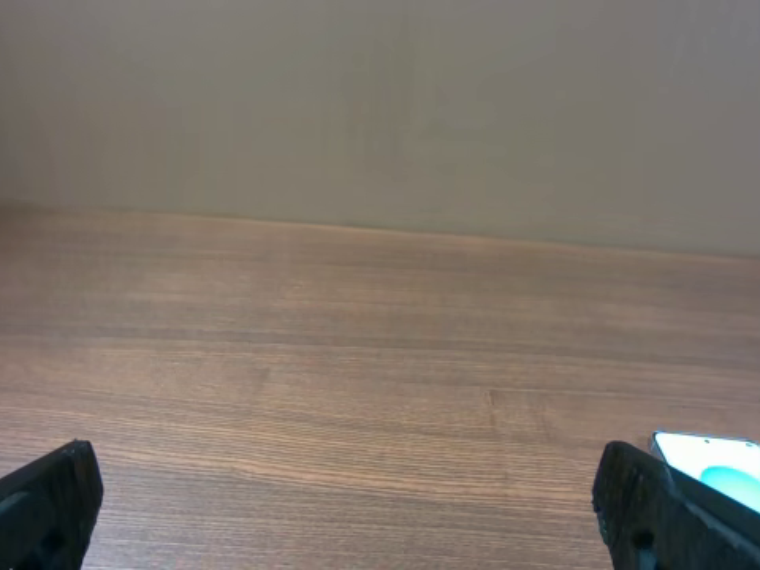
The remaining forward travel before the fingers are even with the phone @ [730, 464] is 16.6 cm.
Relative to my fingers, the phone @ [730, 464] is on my right.
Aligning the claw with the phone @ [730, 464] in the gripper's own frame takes 23.6 cm right and 16.8 cm down.
